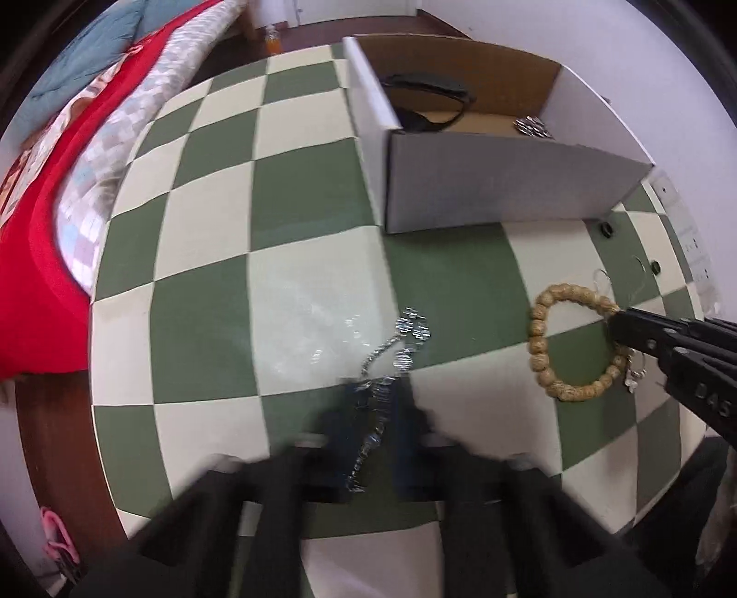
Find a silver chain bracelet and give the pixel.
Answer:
[406,329]

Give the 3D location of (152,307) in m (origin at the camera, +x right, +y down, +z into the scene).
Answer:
(-0.141, -0.003, 0.143)

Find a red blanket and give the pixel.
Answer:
(42, 258)

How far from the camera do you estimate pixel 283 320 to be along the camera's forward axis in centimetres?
14.0

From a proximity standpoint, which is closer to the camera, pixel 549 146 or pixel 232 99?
pixel 549 146

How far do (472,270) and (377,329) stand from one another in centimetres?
6.1

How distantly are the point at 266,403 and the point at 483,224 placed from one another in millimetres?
157

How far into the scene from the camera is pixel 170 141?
189 millimetres

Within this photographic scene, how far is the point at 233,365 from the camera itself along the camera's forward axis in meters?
0.134

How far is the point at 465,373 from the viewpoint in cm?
13.2

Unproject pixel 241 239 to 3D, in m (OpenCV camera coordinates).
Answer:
(-0.078, -0.044, 0.154)

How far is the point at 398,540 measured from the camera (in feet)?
0.357

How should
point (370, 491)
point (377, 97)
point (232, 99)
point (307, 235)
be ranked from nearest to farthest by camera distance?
point (377, 97) → point (370, 491) → point (307, 235) → point (232, 99)

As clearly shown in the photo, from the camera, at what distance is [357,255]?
14.9cm

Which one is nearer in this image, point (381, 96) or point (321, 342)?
point (381, 96)

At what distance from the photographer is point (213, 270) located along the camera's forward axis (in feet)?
0.488

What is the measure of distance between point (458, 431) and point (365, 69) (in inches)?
7.15

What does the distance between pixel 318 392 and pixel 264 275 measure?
0.069 meters

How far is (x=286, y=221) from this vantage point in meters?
0.156
